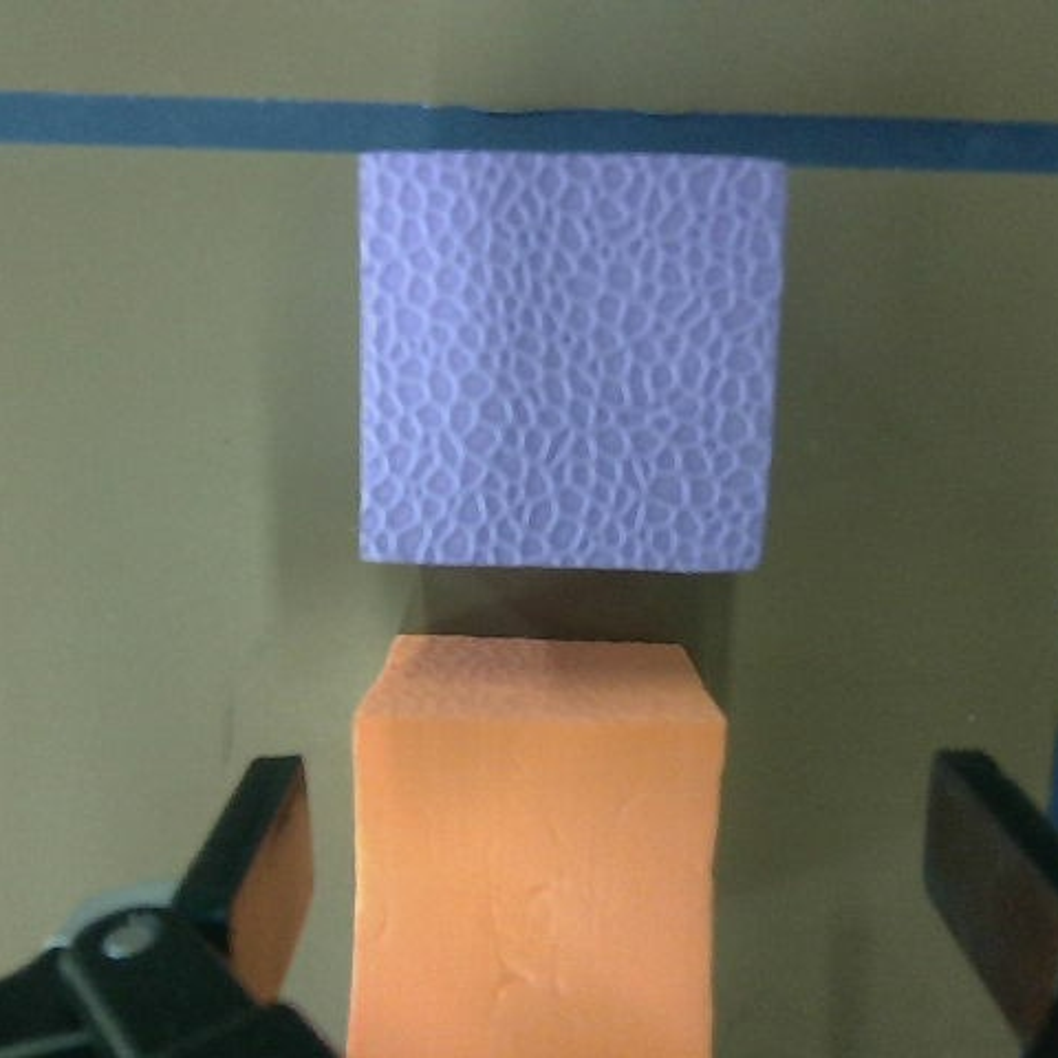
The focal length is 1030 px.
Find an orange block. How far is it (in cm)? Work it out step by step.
Pixel: (536, 781)
Endpoints: (357, 846), (712, 854)
Size in pixels = sqrt((712 - 357)^2 + (854 - 846)^2) = 355 px
Physical size ≈ 5.6 cm
Depth = focal length * physical size / size in pixels = 1030 * 5.6 / 355 = 16.2 cm
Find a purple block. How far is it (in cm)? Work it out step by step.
Pixel: (571, 309)
Endpoints: (362, 358), (774, 364)
Size in pixels = sqrt((774 - 362)^2 + (364 - 358)^2) = 412 px
Physical size ≈ 5.9 cm
Depth = focal length * physical size / size in pixels = 1030 * 5.9 / 412 = 14.8 cm
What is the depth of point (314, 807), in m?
0.220
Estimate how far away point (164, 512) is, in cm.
21.0
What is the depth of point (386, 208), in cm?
14.3
